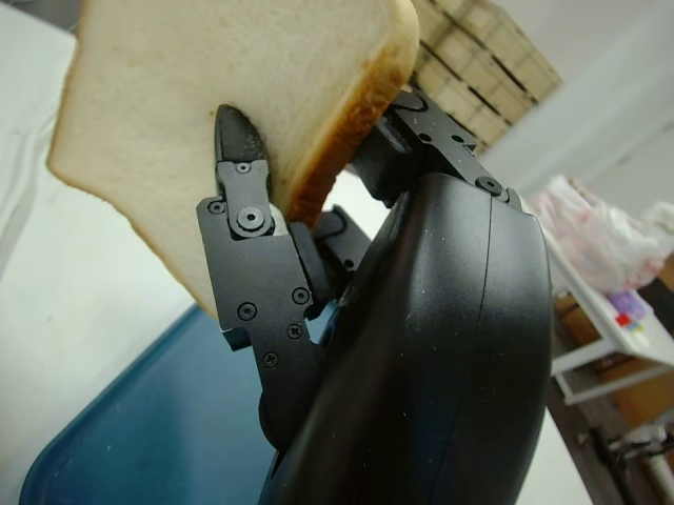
> What's the depth of the spot at pixel (413, 356) in this frame?
6 centimeters
> How far away does the spot at pixel (569, 29) sit from the point where this was shot?
268 centimeters
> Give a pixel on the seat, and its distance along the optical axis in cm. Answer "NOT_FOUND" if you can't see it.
NOT_FOUND
> Point to the tray, then give the depth in cm. Answer "NOT_FOUND" if you can't see it.
(126, 421), 18 centimeters
